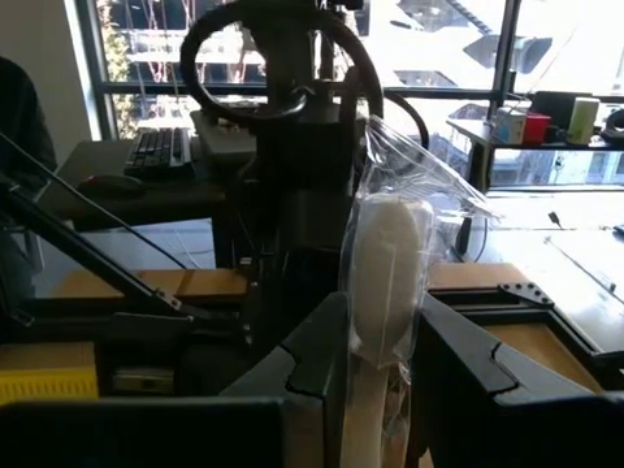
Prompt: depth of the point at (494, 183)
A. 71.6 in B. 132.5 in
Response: B.

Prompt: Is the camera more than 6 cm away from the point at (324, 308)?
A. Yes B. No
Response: A.

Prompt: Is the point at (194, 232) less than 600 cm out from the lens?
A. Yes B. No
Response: A.

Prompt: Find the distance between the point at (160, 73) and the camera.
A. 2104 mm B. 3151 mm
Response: B.

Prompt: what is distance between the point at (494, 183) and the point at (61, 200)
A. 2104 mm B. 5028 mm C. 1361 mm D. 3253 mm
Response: D.

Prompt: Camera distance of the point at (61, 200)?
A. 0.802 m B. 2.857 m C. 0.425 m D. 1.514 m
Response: A.

